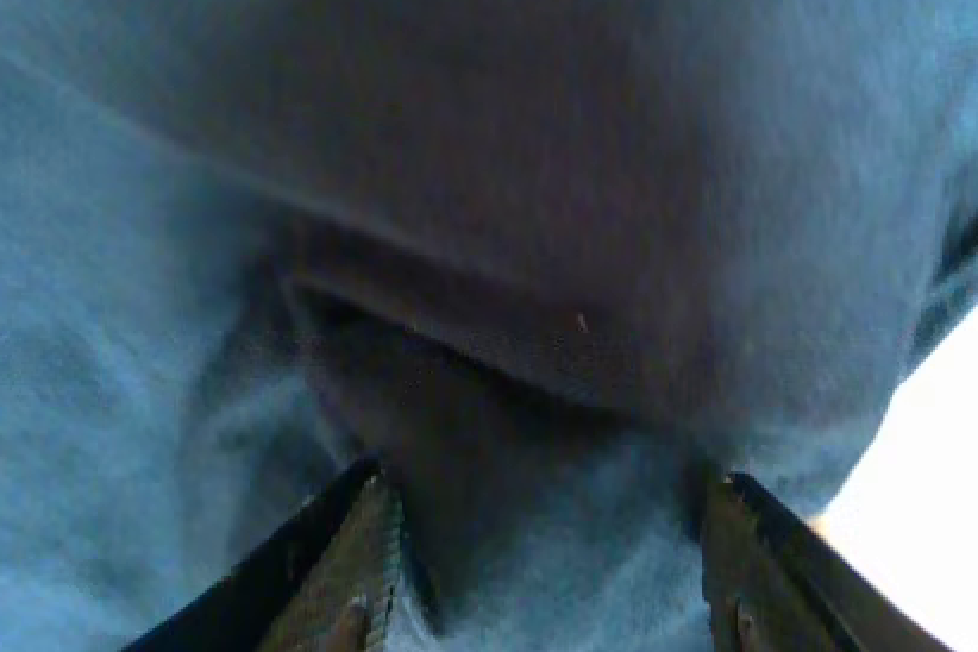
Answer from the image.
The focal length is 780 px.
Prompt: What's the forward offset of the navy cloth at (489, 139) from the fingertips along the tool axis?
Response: 16 millimetres

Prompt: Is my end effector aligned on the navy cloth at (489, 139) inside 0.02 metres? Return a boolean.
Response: False

